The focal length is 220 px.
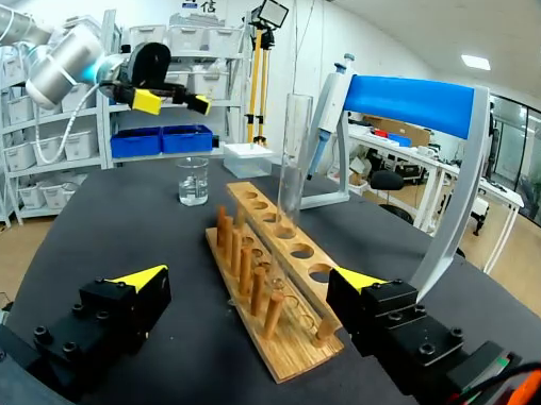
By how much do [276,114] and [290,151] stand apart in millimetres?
2534

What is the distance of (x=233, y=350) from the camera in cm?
17.4

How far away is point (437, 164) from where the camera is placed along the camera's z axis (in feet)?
4.354

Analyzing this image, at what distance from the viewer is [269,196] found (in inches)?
19.43

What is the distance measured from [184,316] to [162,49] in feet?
1.269

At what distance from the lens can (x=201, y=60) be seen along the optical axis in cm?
160.5

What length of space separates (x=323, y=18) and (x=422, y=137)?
2.263m

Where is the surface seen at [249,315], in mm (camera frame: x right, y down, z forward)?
(-18, 111, 200)

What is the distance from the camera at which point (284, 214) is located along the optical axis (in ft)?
0.678

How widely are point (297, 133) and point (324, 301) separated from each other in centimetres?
12.4

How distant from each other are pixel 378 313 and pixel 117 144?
1841 millimetres

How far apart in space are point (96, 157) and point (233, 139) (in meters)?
1.356

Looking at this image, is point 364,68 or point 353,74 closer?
point 353,74

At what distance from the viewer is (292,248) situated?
0.630 feet

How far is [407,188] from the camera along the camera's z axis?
304.6cm

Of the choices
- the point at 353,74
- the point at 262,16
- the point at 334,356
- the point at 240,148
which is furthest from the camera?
the point at 262,16

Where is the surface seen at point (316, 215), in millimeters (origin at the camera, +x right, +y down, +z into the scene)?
(90, 25, 430)

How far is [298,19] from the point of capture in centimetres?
208.8

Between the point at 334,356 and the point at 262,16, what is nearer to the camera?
the point at 334,356

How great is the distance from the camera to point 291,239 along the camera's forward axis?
20.2 cm

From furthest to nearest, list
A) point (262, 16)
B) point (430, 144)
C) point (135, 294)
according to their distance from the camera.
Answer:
point (430, 144), point (262, 16), point (135, 294)

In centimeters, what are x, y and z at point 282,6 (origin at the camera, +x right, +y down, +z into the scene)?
(14.1, -153.8, 127.2)

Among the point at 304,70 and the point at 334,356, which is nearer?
the point at 334,356
